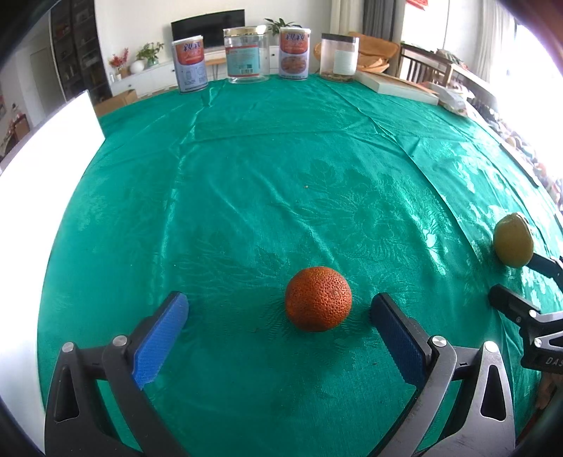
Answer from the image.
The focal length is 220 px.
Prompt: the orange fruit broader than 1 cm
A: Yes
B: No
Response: A

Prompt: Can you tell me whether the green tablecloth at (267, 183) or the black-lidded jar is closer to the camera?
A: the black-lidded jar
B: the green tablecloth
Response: B

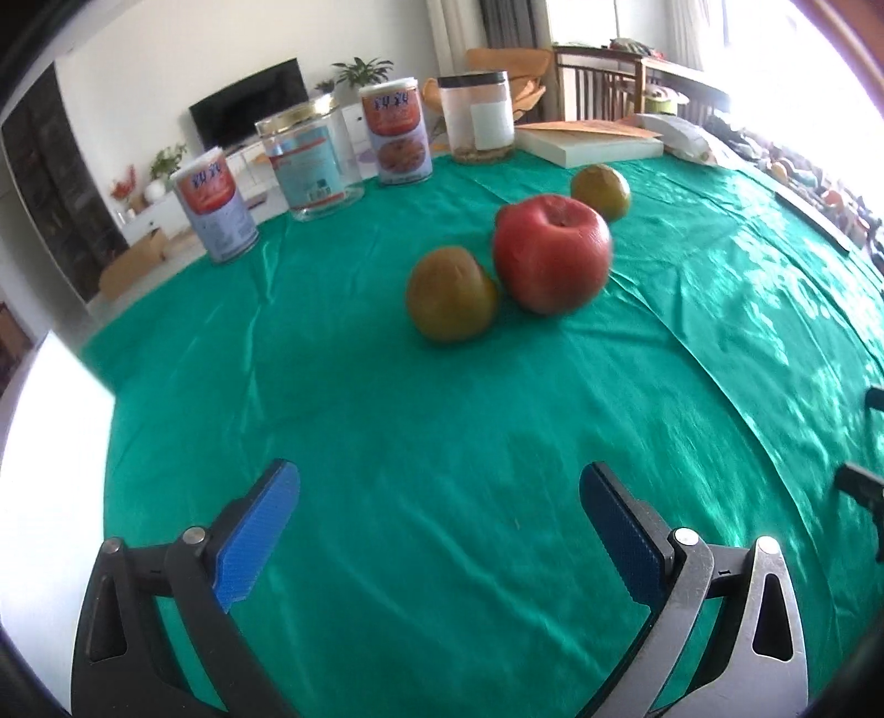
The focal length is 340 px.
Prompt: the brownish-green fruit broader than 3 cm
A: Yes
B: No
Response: A

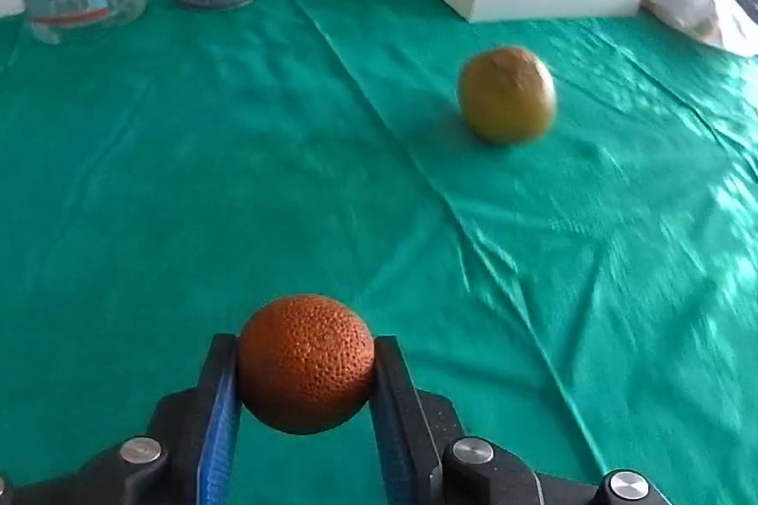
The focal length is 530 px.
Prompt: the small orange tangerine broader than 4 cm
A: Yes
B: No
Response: B

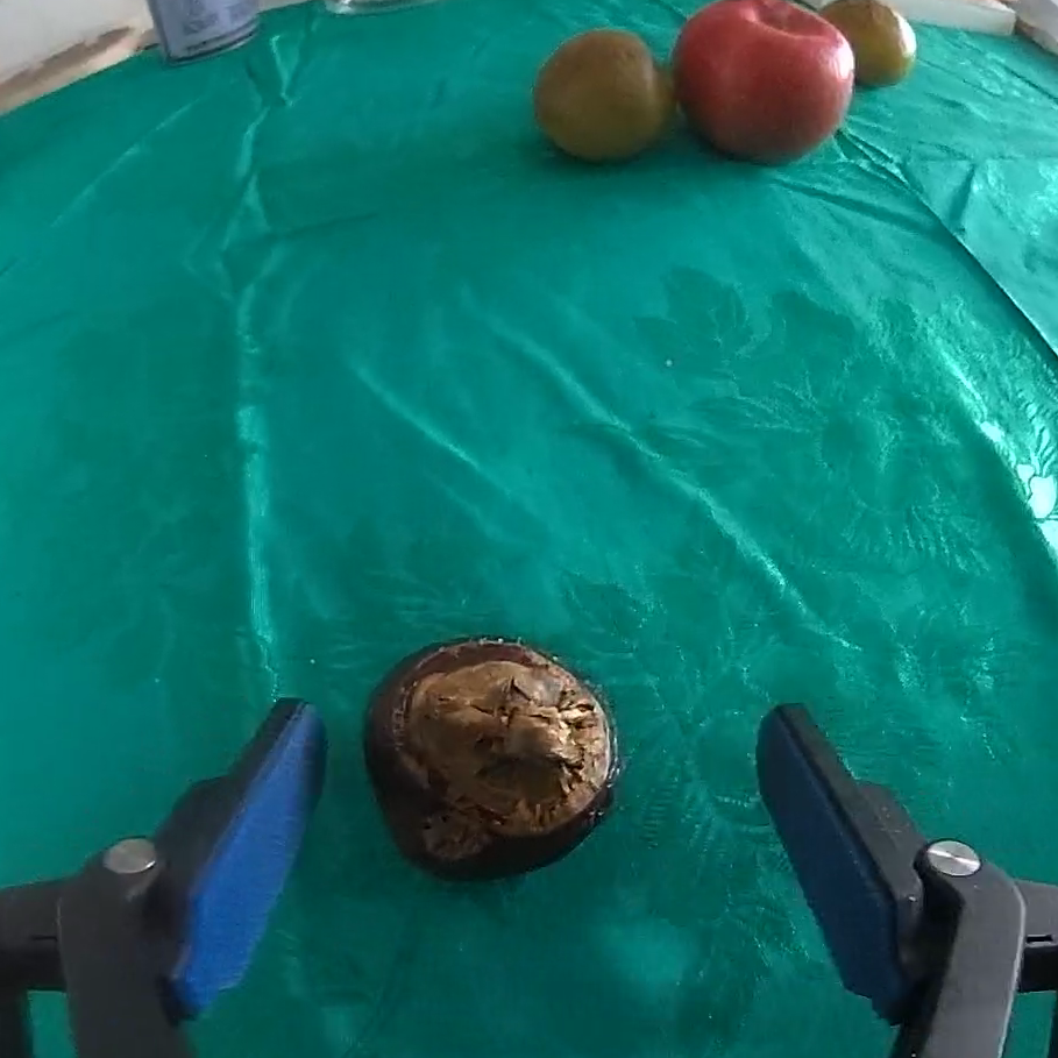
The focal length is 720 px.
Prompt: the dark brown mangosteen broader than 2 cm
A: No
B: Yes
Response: B

